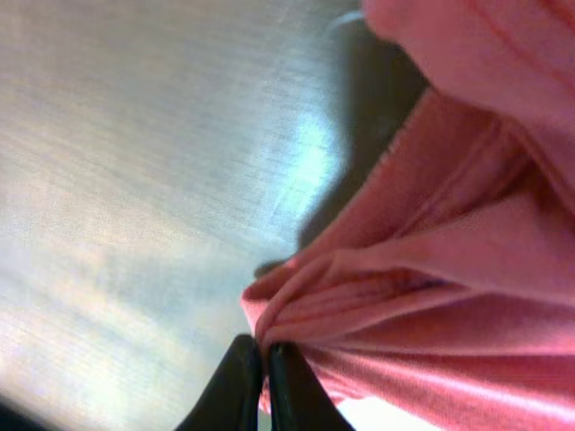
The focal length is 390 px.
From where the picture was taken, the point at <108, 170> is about 0.121 meters away.
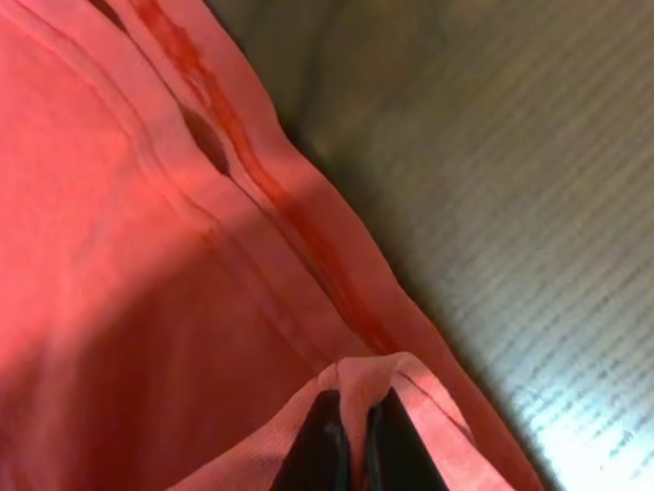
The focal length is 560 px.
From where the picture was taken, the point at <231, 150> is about 0.167 meters away.
